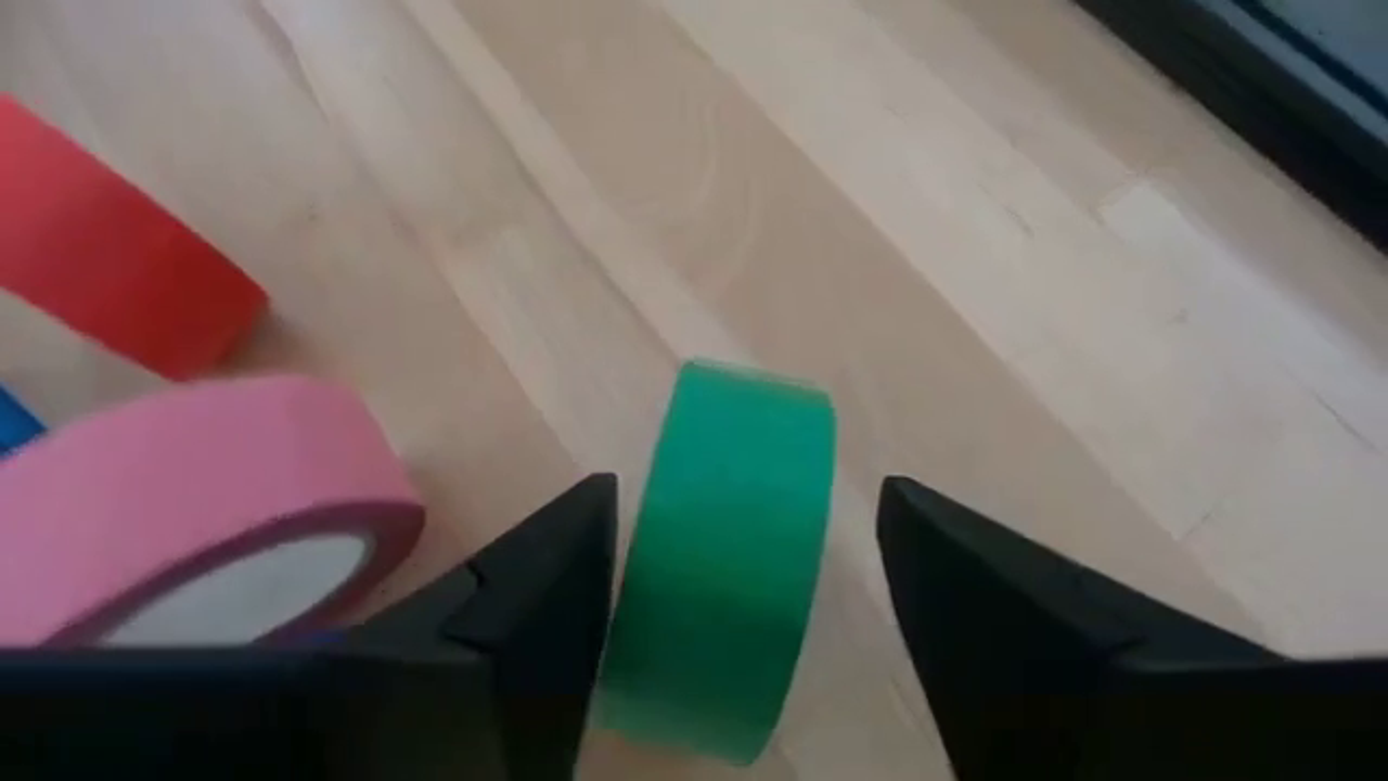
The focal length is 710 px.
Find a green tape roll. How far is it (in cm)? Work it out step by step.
Position in the image: (725, 554)
Edges: (634, 541), (813, 584)
Size in the image = sqrt((813 - 634)**2 + (584 - 541)**2) = 184 px
Real size ~ 2.3 cm
Depth = focal length * real size / size in the image = 710 * 2.3 / 184 = 8.9 cm
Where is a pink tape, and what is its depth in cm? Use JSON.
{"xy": [220, 469], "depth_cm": 9.5}
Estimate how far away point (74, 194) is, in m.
0.112
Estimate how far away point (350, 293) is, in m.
0.167
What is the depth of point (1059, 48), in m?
0.197
